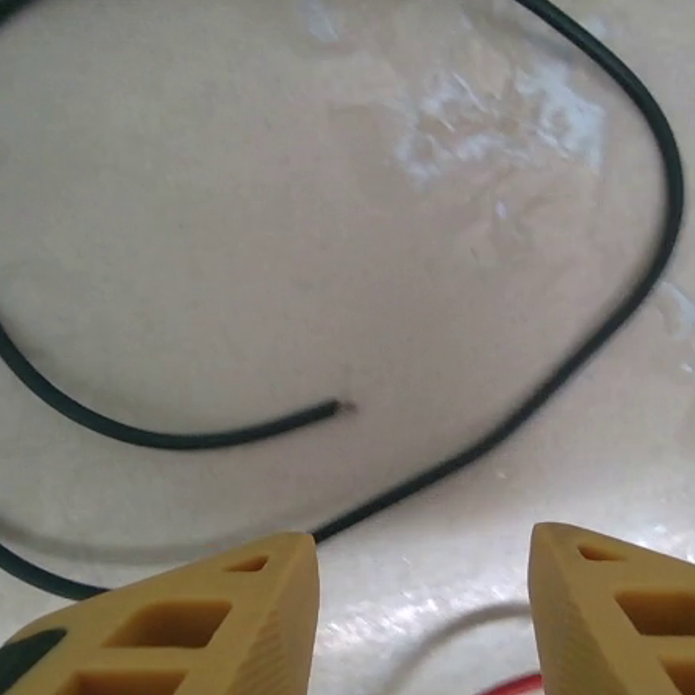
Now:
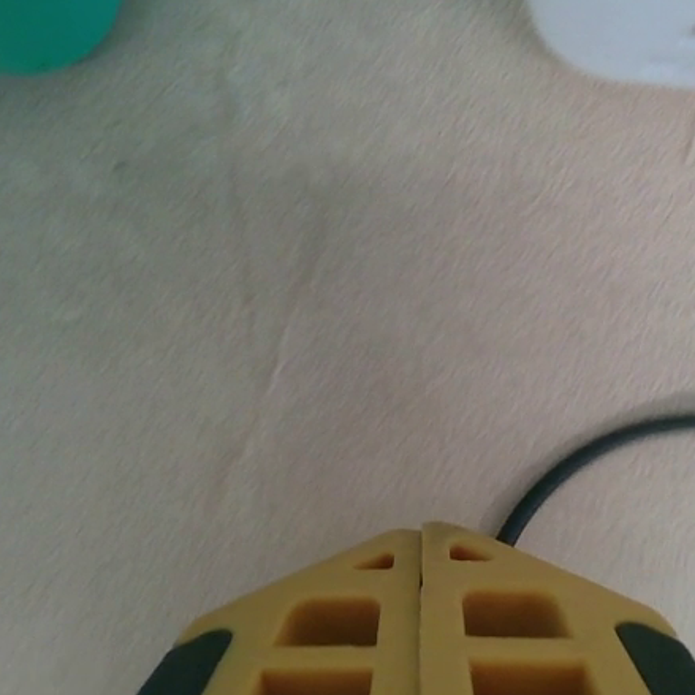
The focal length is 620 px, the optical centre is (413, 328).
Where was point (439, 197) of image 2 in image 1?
out of view
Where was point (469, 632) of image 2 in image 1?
on the gripper
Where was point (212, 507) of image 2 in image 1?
out of view
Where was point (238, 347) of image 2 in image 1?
out of view
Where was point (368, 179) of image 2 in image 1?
out of view
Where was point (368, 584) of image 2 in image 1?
on the gripper
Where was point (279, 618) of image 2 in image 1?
on the gripper
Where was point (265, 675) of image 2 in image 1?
on the gripper
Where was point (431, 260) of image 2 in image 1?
out of view
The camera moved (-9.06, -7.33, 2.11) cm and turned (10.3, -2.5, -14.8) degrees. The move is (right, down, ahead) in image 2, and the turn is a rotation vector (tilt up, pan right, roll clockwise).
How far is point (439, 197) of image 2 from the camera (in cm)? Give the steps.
In image 1: out of view, so can't triangulate
Depth by eye: about 11.1 cm
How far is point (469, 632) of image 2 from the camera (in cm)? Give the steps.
In image 1: it moves with the camera, so can't triangulate
Depth by eye: about 7.2 cm
